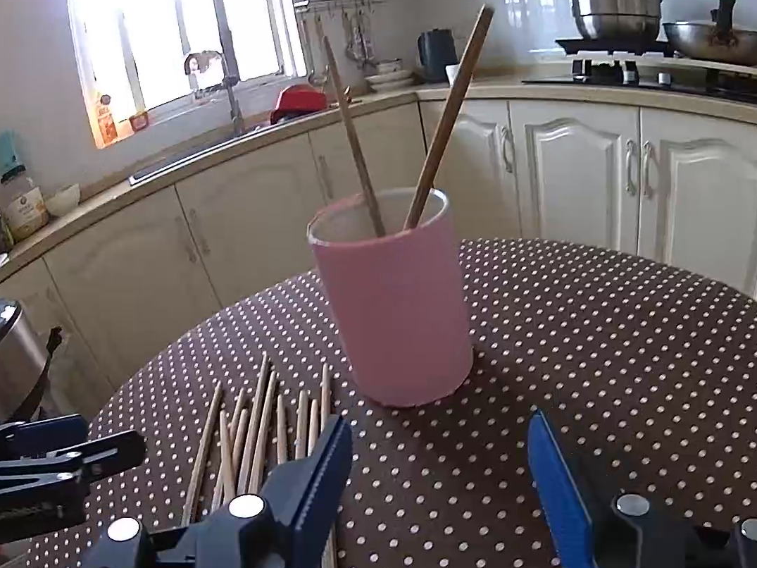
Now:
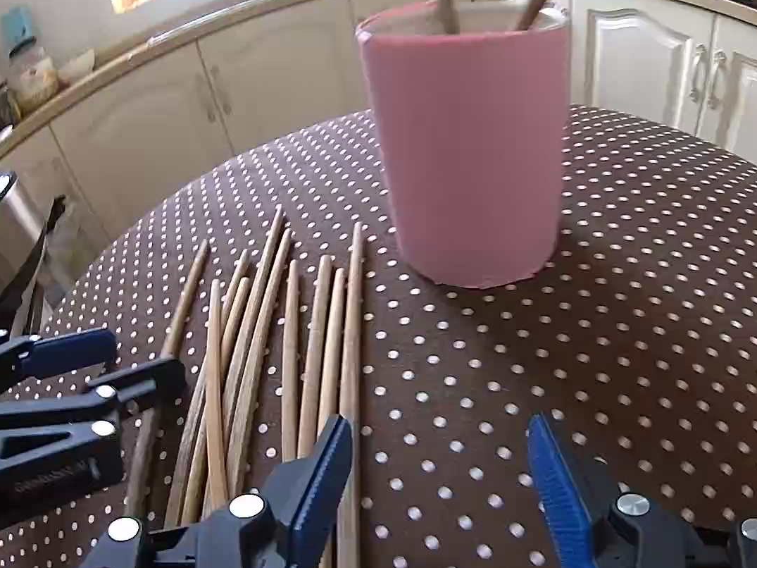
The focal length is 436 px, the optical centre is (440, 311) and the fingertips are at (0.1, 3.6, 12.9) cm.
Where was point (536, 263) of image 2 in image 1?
[457, 382]
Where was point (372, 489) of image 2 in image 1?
[344, 544]
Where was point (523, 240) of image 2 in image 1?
[443, 367]
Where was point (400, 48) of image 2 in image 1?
[337, 250]
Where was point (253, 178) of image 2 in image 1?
[242, 329]
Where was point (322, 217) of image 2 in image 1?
[298, 361]
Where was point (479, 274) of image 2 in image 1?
[413, 396]
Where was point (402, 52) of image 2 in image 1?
[339, 253]
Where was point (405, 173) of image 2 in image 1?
[348, 332]
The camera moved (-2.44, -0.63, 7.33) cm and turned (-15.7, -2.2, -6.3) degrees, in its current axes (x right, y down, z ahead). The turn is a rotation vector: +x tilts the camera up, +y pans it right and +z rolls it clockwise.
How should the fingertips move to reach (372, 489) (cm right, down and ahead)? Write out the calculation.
Match in image 1: (344, 544)
Lens distortion: too large to triangulate
Depth ≈ 13.5 cm
Right of the camera ≈ -2.3 cm
Down from the camera ≈ 5.9 cm
From the fingertips = (right, down, depth) − fingertips = (-2.3, 5.9, 13.5) − (0.1, 3.6, 12.9) = (-2.4, 2.3, 0.6) cm
Would closing now pinch that exact spot? no
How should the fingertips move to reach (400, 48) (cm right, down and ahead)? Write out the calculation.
Match in image 1: (337, 250)
Lens distortion: too large to triangulate
Depth ≈ 11.9 cm
Right of the camera ≈ -1.3 cm
Down from the camera ≈ -8.3 cm
From the fingertips = (right, down, depth) − fingertips = (-1.3, -8.3, 11.9) − (0.1, 3.6, 12.9) = (-1.4, -11.9, -1.0) cm
Would closing now pinch that exact spot? no
